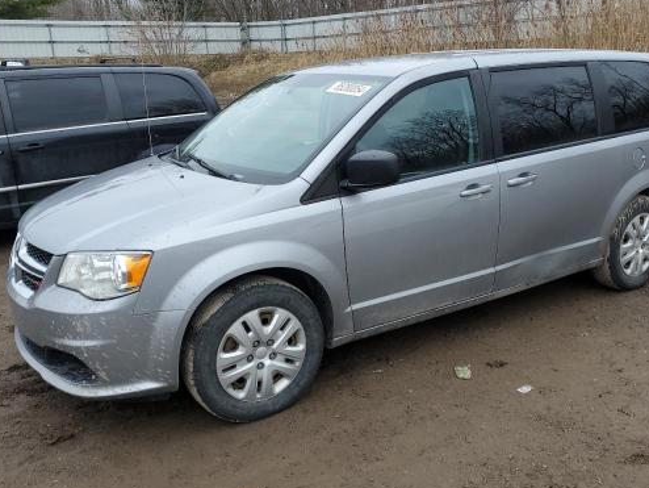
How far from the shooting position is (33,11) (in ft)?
122

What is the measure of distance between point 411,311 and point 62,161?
4.39 meters

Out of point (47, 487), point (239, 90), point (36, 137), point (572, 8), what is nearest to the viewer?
point (47, 487)

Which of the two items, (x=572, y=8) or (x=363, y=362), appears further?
(x=572, y=8)

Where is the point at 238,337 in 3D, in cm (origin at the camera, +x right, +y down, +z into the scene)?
(-43, 46, 338)

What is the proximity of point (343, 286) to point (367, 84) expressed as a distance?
1.21 metres

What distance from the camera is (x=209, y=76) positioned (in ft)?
107

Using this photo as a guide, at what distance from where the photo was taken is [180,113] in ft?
24.7

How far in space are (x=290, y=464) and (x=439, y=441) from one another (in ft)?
2.38

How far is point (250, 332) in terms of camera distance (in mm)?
3419

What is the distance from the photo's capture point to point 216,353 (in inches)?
131

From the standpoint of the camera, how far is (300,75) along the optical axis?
4.61 meters

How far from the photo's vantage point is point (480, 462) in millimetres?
3103

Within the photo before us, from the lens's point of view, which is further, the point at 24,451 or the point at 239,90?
the point at 239,90

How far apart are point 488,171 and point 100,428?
8.55ft

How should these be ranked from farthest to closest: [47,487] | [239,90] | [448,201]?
[239,90] → [448,201] → [47,487]

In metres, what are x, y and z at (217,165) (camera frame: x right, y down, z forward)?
(-0.64, -0.47, 4.07)

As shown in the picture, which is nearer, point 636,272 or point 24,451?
point 24,451

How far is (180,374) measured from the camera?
3.39 m

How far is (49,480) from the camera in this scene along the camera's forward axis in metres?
3.11

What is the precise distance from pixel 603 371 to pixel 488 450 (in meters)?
1.13

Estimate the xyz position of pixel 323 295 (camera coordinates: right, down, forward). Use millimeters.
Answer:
(-3, 274, 3646)

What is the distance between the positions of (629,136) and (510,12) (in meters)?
11.5
